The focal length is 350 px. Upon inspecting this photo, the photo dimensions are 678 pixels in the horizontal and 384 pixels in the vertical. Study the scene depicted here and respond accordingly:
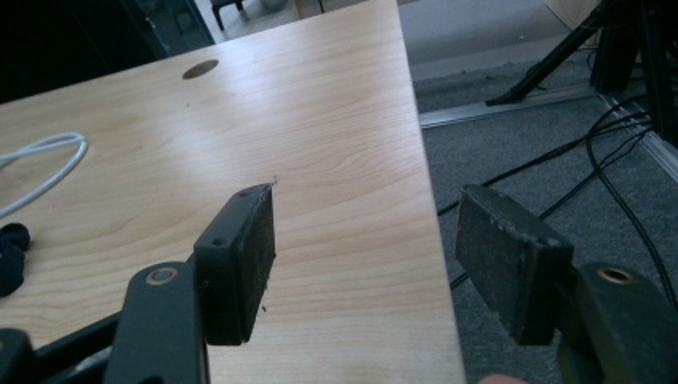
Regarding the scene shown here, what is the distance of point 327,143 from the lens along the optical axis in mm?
241

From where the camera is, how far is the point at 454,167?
1147 mm

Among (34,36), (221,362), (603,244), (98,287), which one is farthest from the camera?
(34,36)

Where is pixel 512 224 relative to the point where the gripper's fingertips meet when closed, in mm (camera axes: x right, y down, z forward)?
(28, 1, -38)

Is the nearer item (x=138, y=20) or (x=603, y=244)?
(x=603, y=244)

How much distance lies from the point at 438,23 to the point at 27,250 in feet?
6.851

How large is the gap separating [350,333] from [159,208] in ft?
0.555

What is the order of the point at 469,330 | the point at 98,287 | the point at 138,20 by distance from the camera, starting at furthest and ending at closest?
1. the point at 138,20
2. the point at 469,330
3. the point at 98,287

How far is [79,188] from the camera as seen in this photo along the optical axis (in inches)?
11.58

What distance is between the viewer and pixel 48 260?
233 mm

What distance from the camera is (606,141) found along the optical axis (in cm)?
104.4

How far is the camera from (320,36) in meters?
0.401

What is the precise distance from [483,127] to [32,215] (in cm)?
126.0

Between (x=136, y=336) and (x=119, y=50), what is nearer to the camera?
(x=136, y=336)

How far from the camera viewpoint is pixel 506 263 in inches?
2.93

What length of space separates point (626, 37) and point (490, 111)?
0.430 meters

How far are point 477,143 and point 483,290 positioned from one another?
1.214 metres

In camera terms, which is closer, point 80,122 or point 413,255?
point 413,255

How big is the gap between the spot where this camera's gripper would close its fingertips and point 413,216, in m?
0.069

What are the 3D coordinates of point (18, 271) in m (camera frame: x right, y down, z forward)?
(-0.207, 0.051, 0.223)

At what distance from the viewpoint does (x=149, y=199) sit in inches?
9.92

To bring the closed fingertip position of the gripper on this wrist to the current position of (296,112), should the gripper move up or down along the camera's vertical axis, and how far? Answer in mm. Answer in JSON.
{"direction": "up", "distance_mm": 71}

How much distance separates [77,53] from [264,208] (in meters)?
1.559

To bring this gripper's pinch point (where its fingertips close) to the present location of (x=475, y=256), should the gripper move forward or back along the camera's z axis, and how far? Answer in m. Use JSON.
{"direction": "back", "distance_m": 0.024}

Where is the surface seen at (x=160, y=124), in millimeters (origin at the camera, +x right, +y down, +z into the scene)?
(-176, -67, 344)

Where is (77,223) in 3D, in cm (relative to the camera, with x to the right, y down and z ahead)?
(-19.3, 2.3, 25.5)

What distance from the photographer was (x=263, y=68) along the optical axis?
0.377m
